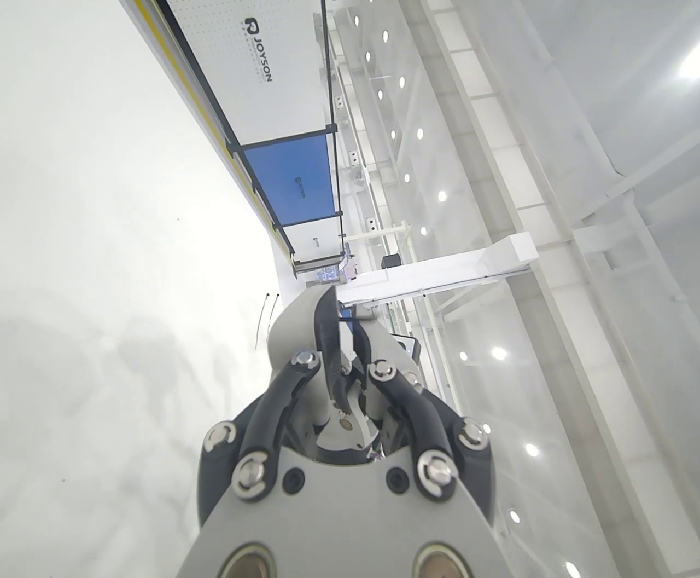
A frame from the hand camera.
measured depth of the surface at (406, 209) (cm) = 475
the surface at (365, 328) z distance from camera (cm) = 11
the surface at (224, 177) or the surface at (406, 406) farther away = surface at (224, 177)
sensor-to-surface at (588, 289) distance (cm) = 246
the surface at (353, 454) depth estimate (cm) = 19
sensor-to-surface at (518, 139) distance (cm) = 292
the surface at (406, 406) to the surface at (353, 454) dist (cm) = 14
